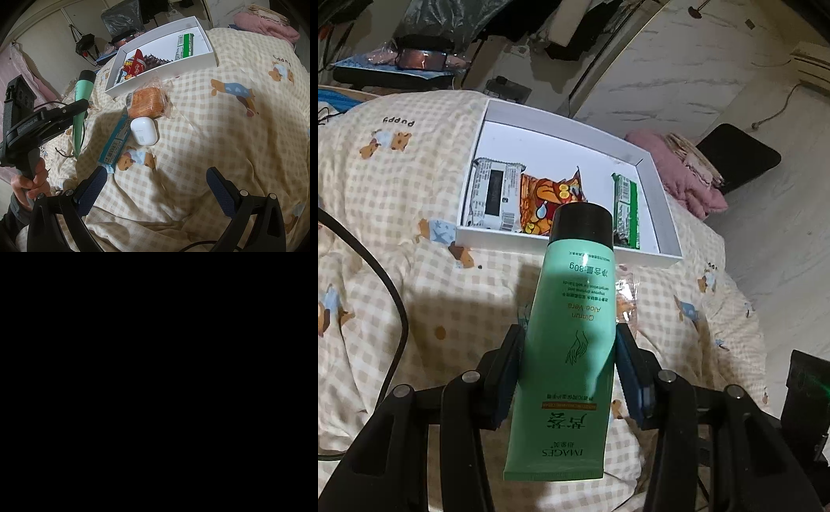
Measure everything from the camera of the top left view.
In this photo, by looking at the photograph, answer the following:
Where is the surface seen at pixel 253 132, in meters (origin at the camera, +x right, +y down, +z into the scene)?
(0.118, -0.001, 0.109)

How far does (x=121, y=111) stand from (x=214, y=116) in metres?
0.192

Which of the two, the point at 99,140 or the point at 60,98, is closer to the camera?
the point at 99,140

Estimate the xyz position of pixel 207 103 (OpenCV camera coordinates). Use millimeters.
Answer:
(68, -40, 144)

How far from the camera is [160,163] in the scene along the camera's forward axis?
0.552ft

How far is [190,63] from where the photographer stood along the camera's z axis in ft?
0.561

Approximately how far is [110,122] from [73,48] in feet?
5.295

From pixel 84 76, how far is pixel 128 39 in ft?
2.743

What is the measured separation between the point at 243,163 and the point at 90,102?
0.509 metres

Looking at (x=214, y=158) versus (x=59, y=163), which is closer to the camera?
(x=214, y=158)

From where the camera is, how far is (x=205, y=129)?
140 millimetres

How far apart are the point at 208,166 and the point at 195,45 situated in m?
0.246

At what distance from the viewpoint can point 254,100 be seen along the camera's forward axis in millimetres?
114

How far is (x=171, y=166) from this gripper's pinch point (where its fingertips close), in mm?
35

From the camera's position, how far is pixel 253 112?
112 millimetres

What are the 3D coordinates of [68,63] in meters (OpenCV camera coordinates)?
(-1.111, -0.888, 1.014)

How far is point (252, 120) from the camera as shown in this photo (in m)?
0.111

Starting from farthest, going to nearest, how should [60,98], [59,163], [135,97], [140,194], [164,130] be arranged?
[60,98]
[59,163]
[135,97]
[164,130]
[140,194]

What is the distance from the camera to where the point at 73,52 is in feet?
3.283

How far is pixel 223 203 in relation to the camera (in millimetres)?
67

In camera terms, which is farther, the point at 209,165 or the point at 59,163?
the point at 59,163

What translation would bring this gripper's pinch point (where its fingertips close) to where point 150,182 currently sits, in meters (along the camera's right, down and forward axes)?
(-0.009, 0.032, 0.026)

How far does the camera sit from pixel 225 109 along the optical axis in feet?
0.418

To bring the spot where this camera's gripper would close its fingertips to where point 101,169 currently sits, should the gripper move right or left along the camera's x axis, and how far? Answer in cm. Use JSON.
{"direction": "left", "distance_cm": 4.9}

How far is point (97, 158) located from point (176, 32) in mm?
391

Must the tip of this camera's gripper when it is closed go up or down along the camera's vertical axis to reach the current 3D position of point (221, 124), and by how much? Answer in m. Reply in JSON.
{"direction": "up", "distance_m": 0.046}

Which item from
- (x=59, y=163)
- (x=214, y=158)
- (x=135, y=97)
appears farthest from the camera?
(x=59, y=163)
